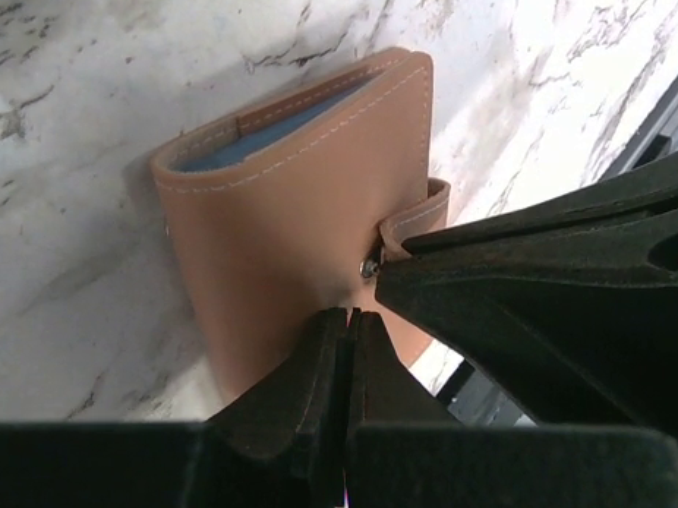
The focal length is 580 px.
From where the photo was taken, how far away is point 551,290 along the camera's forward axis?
0.370ft

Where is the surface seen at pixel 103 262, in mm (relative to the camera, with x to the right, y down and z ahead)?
(-46, 2, 114)

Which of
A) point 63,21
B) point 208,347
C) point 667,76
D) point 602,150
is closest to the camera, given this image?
point 63,21

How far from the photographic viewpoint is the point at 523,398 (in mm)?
135

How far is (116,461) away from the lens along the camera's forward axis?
0.03 m

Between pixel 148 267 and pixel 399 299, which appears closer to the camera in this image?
pixel 148 267

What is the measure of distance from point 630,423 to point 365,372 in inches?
2.44

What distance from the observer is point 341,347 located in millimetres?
116

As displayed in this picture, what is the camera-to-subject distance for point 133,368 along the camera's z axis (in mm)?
131

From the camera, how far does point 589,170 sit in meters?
0.32

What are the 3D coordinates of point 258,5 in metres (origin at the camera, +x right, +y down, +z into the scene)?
(-0.016, -0.050, 0.116)

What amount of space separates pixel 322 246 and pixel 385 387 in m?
0.05

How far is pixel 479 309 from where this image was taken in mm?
131

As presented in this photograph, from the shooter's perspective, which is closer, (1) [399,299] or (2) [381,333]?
(2) [381,333]

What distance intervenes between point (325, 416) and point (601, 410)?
0.07 m

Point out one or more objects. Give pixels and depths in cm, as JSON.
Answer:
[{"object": "card holder", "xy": [292, 201], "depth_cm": 11.6}]

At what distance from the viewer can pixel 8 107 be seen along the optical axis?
0.299 ft

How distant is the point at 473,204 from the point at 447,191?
0.192 feet
